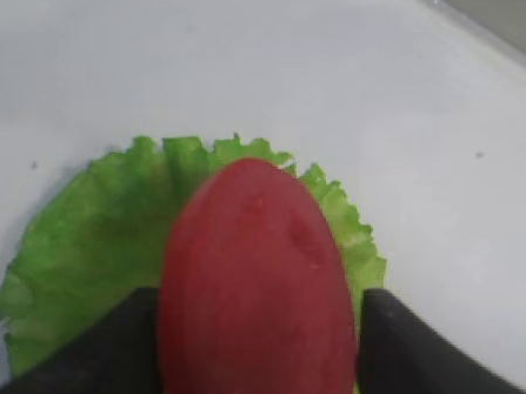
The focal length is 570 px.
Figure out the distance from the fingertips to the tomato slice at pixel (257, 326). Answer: About 9 mm
